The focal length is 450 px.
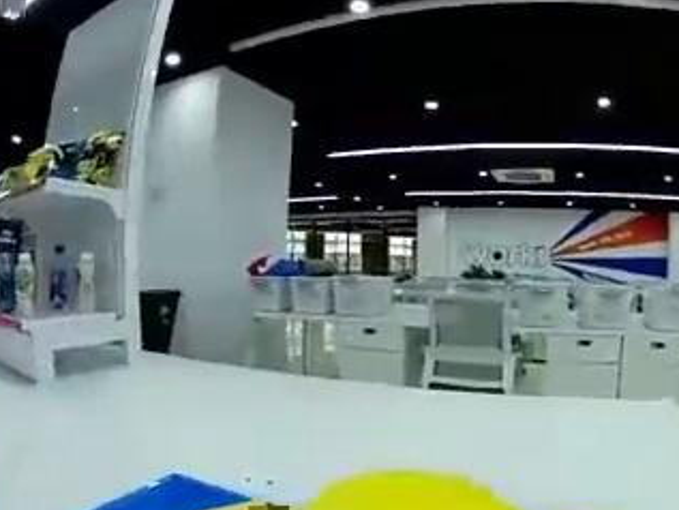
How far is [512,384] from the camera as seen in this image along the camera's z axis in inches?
84.52

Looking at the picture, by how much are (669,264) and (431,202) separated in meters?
3.120

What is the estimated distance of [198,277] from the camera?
3060mm

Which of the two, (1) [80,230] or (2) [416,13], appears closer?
(1) [80,230]

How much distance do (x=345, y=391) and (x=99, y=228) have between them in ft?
3.049

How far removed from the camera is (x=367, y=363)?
2526 millimetres

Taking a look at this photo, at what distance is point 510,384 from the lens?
213.3 cm

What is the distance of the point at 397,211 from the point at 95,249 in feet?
13.630

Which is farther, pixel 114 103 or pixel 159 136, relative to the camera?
pixel 159 136

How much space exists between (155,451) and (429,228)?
4776 mm

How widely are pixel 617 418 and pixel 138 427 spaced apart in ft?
3.162

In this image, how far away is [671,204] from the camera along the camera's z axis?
4521mm

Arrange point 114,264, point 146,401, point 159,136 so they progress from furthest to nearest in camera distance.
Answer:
point 159,136, point 114,264, point 146,401

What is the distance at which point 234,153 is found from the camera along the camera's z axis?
130.87 inches

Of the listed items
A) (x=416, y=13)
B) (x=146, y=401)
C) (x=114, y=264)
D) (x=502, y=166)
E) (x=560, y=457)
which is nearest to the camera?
(x=560, y=457)

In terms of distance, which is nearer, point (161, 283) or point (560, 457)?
point (560, 457)

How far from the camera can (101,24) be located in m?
1.476

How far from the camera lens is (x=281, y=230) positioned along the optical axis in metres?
3.907

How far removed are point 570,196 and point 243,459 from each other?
5.280 m

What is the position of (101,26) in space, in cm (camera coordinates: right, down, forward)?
(-99.2, -92.3, 147.3)

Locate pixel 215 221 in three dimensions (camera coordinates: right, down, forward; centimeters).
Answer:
(-88.5, -24.2, 312.0)

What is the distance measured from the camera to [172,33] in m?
3.097

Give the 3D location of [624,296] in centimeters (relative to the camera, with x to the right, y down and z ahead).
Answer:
(147.1, 19.9, 200.1)
